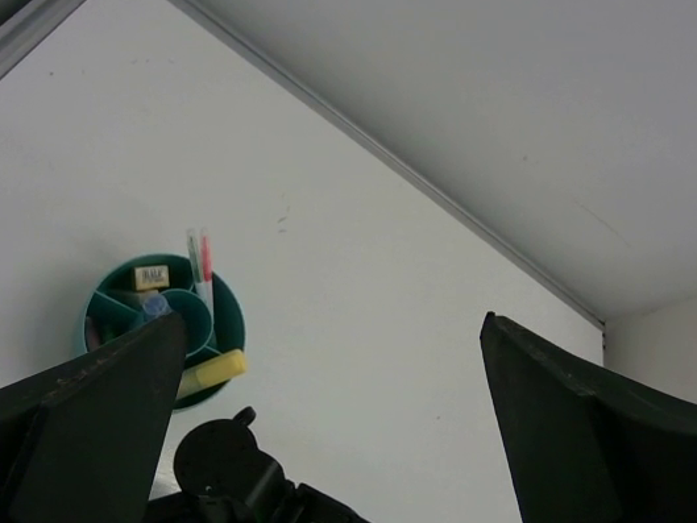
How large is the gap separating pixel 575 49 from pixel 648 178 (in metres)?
0.281

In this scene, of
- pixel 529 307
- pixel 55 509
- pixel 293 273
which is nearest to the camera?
pixel 55 509

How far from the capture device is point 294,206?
735 millimetres

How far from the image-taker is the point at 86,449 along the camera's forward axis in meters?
0.096

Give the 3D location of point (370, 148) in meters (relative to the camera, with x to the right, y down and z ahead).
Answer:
(0.039, -0.194, 0.888)

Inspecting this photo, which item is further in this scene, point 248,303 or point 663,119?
point 663,119

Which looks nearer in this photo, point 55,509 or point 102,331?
point 55,509

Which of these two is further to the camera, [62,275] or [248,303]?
[248,303]

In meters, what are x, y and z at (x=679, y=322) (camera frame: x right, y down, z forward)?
(0.690, 0.127, 1.057)

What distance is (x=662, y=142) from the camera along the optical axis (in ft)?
2.621

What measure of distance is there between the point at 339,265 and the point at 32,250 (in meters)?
0.378

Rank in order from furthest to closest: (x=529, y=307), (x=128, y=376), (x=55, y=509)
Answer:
(x=529, y=307) > (x=128, y=376) > (x=55, y=509)

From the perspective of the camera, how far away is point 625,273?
1.053 meters

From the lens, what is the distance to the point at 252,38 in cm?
83.6

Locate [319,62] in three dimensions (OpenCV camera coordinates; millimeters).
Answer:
(-47, -323, 839)

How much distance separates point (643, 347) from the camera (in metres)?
1.096

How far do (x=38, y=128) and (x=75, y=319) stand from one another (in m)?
0.220

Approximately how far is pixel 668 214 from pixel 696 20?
1.191ft

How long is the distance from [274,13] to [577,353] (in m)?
0.823

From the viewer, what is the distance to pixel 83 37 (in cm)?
63.9

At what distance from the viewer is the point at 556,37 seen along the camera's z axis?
71.3 centimetres

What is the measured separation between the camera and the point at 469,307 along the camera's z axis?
868mm

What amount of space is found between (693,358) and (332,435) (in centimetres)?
78.2
